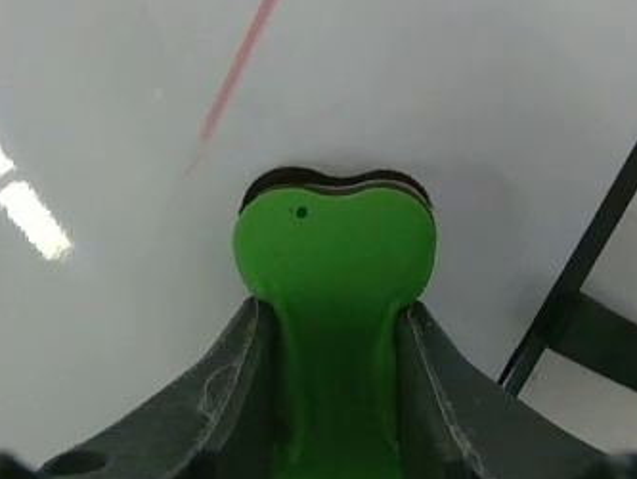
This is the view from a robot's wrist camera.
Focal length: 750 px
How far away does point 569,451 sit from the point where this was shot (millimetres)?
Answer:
Close to 76 mm.
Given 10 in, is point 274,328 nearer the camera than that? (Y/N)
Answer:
Y
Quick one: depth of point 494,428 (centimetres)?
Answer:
The camera is 8.4 cm from point 494,428.
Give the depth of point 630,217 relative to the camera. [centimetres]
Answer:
Close to 18.3 cm.
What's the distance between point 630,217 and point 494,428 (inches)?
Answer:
approx 4.6 in
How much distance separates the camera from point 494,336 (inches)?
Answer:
I'd say 7.5 in.
